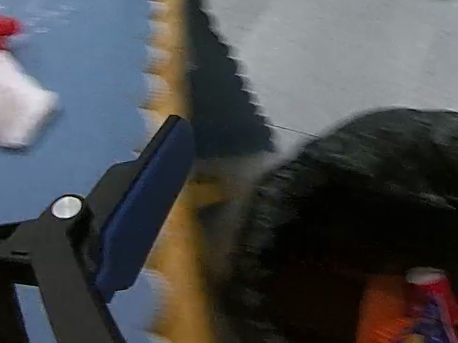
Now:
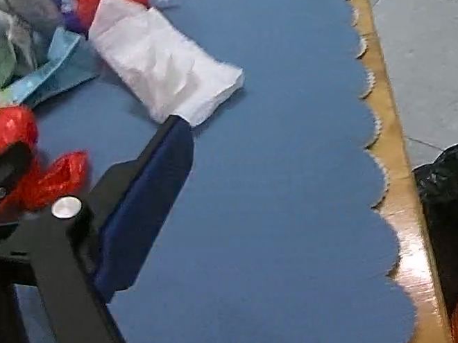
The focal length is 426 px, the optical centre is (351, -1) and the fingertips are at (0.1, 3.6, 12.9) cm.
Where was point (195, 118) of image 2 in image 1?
[26, 140]
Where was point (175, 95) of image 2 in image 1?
[9, 122]
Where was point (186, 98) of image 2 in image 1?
[16, 124]
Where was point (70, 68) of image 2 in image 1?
out of view
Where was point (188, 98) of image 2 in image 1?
[18, 124]
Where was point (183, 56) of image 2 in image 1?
[11, 89]
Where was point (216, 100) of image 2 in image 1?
[39, 123]
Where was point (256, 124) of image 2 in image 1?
[73, 140]
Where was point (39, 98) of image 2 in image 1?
out of view
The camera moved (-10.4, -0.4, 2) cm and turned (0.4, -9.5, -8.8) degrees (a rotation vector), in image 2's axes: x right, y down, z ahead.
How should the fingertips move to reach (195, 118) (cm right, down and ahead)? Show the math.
Same point in image 1: (26, 140)
Lens distortion: too large to triangulate
Estimated depth ≈ 22.1 cm
Right of the camera ≈ -8.8 cm
Down from the camera ≈ 6.7 cm
Offset = (right, down, depth) - fingertips = (-8.8, 6.7, 22.1) - (0.1, 3.6, 12.9) = (-8.9, 3.1, 9.2) cm
Is that point where the fingertips would close? no
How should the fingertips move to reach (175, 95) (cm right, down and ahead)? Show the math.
Same point in image 1: (9, 122)
Lens distortion: too large to triangulate
Estimated depth ≈ 22.3 cm
Right of the camera ≈ -10.0 cm
Down from the camera ≈ 5.5 cm
Offset = (right, down, depth) - fingertips = (-10.0, 5.5, 22.3) - (0.1, 3.6, 12.9) = (-10.1, 1.9, 9.4) cm
Is that point where the fingertips would close? no
